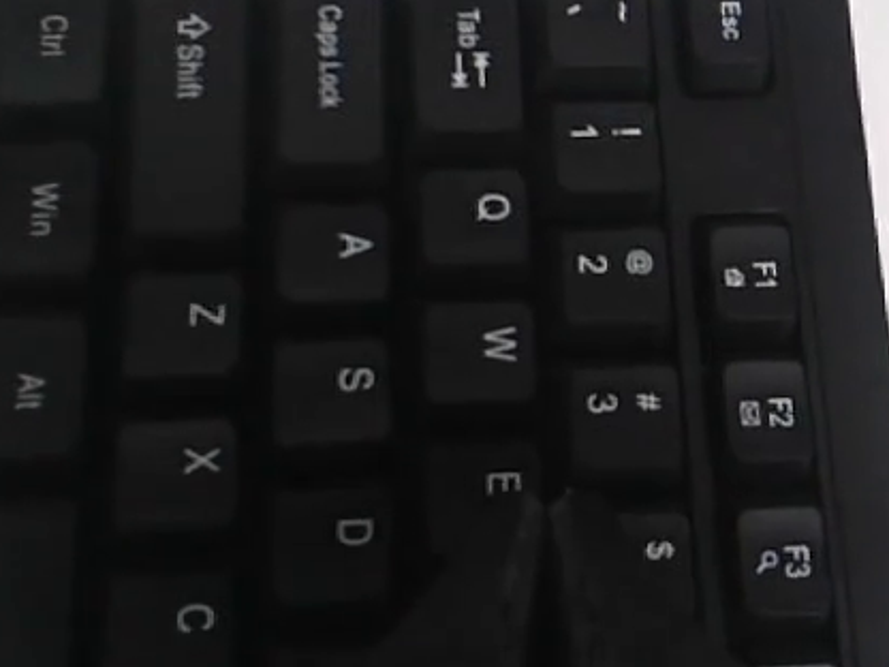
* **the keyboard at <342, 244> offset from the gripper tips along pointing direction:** 35 millimeters
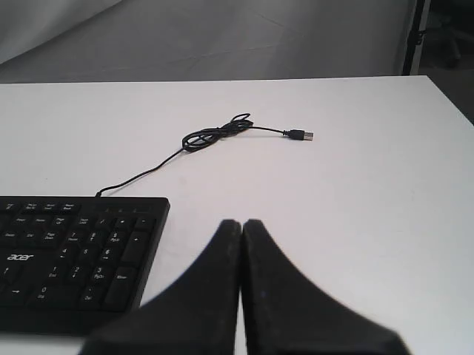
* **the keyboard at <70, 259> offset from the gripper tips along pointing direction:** 164 millimeters
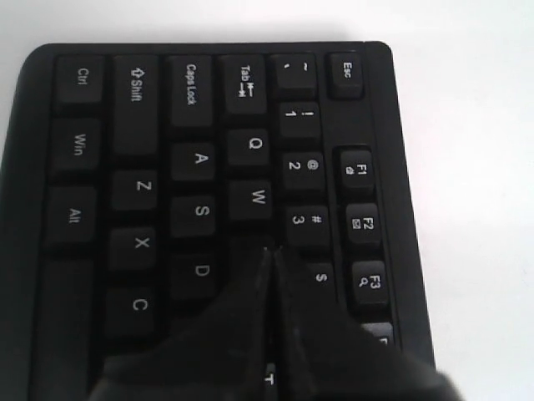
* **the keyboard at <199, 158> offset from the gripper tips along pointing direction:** 34 millimeters
